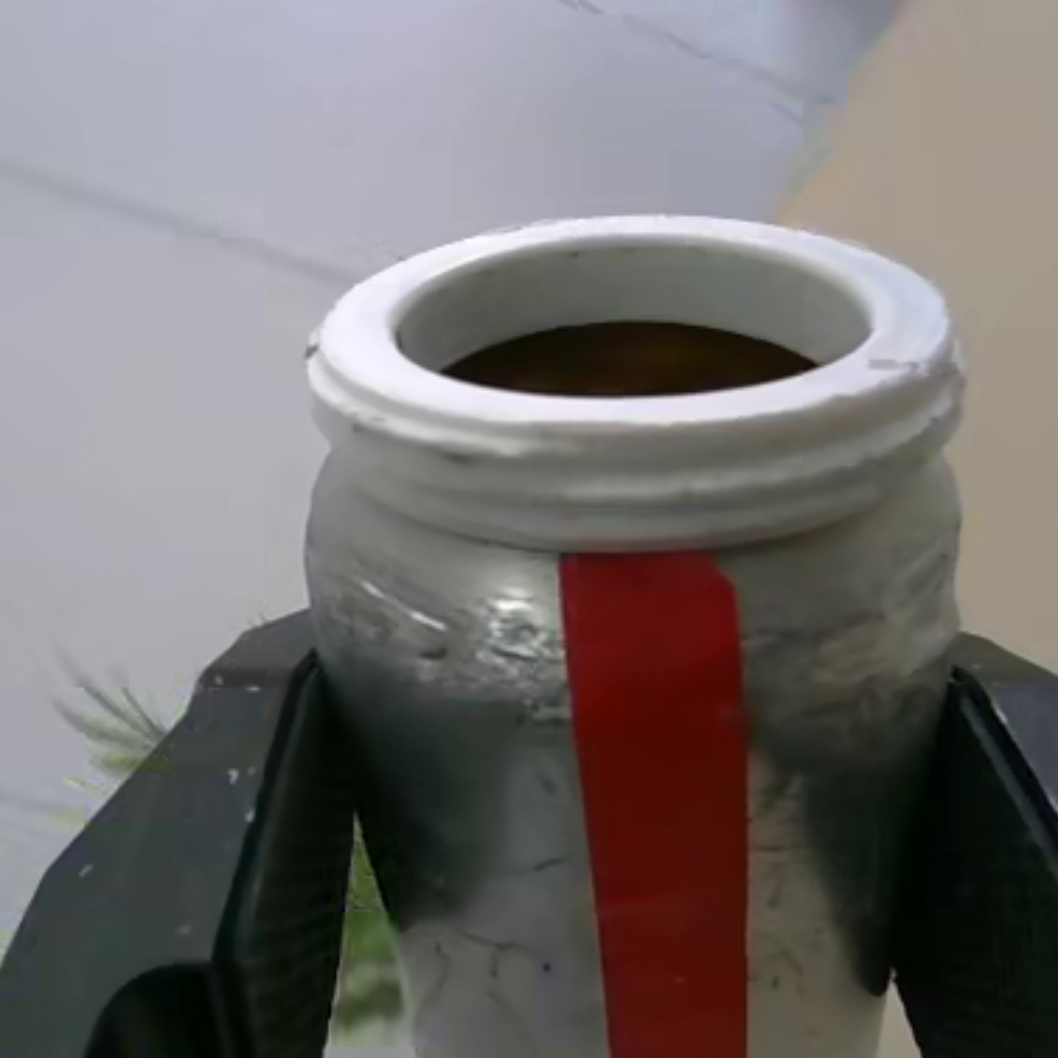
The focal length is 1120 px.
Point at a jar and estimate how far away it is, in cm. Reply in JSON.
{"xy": [632, 694], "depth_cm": 6.3}
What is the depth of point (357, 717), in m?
0.077
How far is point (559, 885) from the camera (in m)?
0.071
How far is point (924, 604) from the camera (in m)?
0.070
